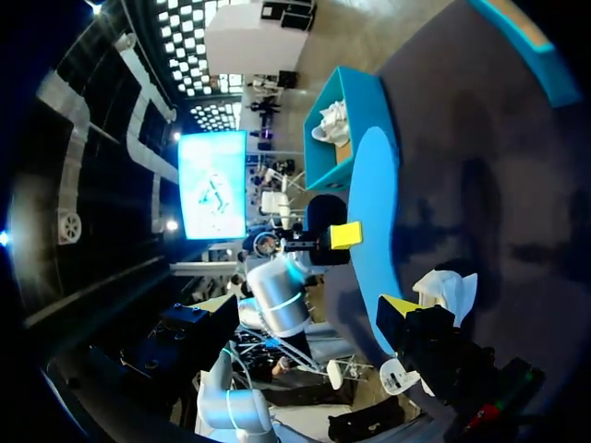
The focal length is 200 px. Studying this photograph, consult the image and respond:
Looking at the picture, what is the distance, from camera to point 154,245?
15.060ft

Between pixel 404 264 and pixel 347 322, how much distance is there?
43.9cm

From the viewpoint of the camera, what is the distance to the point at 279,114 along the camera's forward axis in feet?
21.000

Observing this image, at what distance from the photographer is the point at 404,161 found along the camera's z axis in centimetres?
41.7

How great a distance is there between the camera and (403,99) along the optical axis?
37.2cm

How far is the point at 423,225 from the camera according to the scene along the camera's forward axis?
1.230 feet

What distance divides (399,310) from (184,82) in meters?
7.612

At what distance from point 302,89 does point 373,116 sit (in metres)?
4.558

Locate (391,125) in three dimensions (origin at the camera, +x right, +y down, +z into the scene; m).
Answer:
(0.217, -0.268, 0.427)

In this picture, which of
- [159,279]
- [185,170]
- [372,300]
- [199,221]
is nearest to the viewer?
[372,300]

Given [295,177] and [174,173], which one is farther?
[174,173]

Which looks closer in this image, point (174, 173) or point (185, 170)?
point (185, 170)

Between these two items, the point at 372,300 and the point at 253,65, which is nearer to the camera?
the point at 372,300

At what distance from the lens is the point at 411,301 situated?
1.323ft

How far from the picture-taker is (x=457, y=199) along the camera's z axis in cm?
28.2

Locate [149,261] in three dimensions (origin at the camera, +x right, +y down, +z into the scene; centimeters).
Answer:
(-476.5, 103.6, 430.8)

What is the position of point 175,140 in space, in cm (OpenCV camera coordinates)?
(-451.5, -294.4, 501.6)

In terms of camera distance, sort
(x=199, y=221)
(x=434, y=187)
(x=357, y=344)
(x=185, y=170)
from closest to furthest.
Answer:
(x=434, y=187)
(x=357, y=344)
(x=185, y=170)
(x=199, y=221)

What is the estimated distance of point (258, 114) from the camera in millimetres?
6028

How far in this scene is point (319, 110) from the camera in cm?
61.0

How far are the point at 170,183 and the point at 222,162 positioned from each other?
210.35 inches

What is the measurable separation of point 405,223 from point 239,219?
5.300ft

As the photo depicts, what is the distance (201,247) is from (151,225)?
6.498 feet
